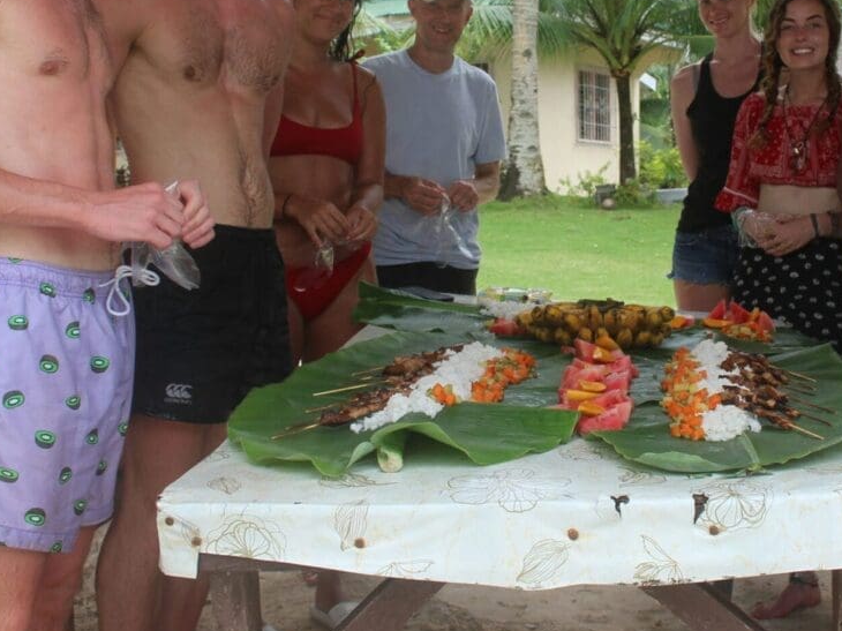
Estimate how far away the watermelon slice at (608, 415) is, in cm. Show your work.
Endpoints: (576, 409), (632, 409)
True size ≈ 11.6 cm
Apparent size = 632 − 576 = 56 px
Focal length ≈ 1280 px
Depth = focal length × true size ÷ apparent size = 1280 × 11.6 ÷ 56 = 265.1 cm
